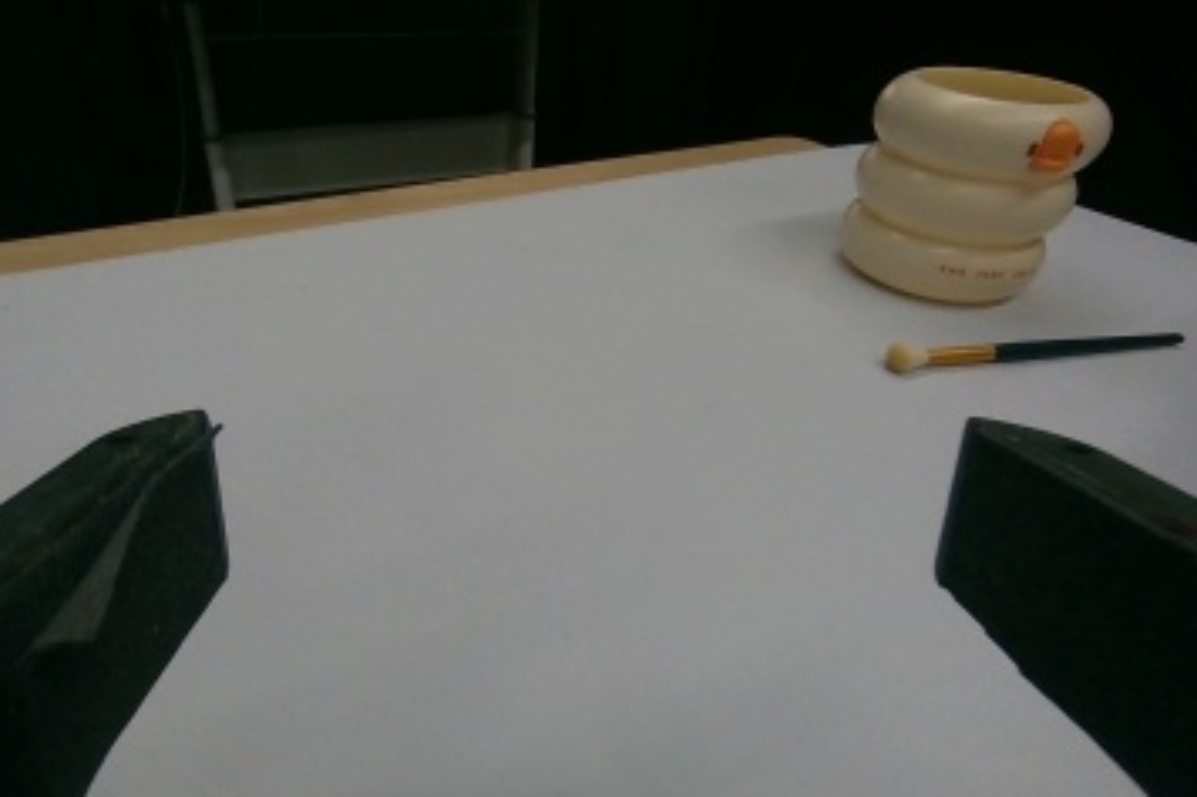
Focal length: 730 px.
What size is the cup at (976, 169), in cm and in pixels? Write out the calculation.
Physical span ≈ 13.0 cm
Edges: (938, 299), (1007, 70)
Apparent span = √((1007 - 938)² + (299 - 70)²) = 239 px
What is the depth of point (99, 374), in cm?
29.6
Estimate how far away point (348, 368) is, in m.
0.310
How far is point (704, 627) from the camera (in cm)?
20.8
